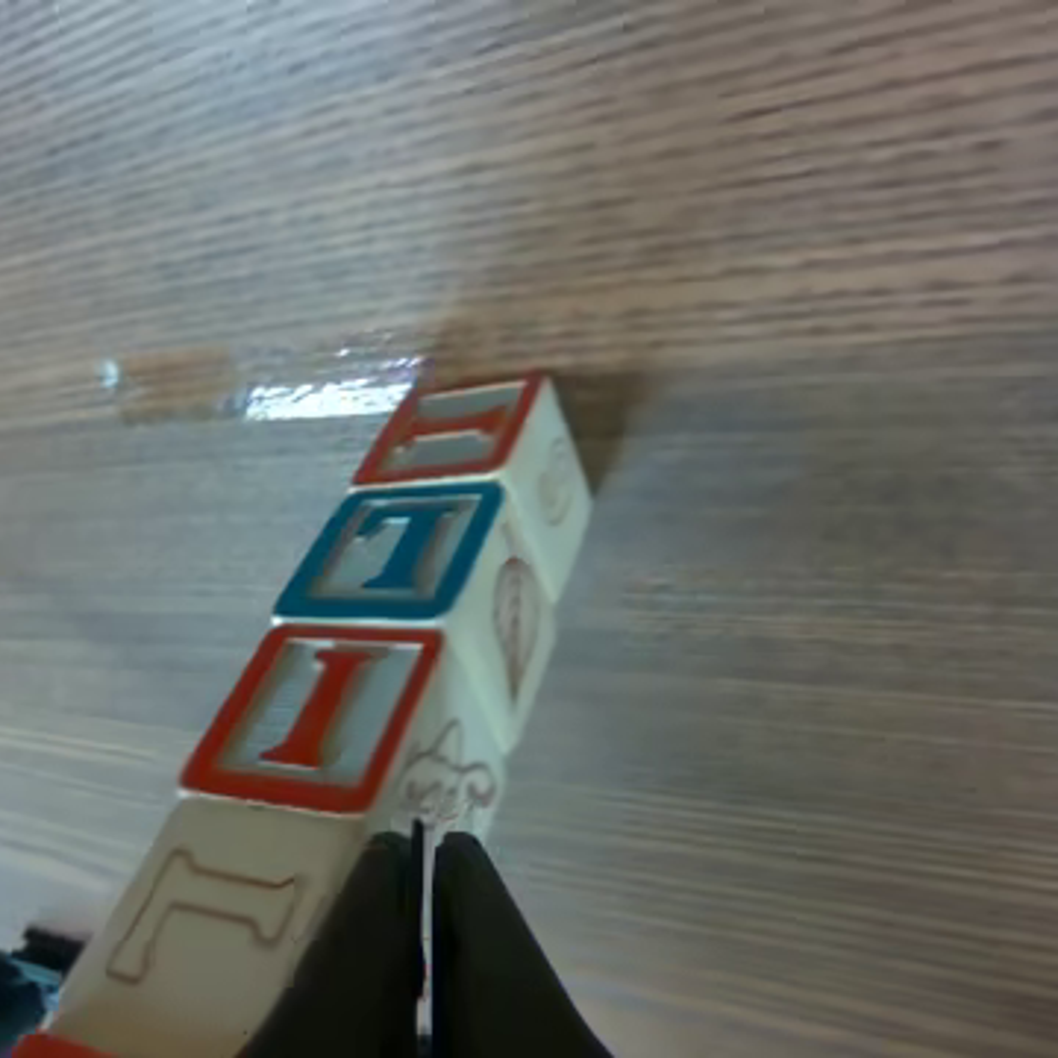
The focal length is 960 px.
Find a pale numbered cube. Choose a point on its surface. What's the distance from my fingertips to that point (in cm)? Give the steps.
Where the fingertips would meet: pixel (423, 877), depth: about 9.5 cm
Pale numbered cube: pixel (477, 430), depth: about 16.1 cm
Ahead = object depth - fingertip depth = 16.1 - 9.5 = 6.6 cm
Right of the fingertips: about 0.9 cm
Down from the fingertips: about -5.1 cm
Distance = sqrt(ahead^2 + right^2 + down^2) = sqrt(6.6^2 + 0.9^2 + (-5.1)^2) = 8.4 cm
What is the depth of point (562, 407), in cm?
17.1
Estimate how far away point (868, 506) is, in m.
0.163
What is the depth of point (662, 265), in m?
0.147
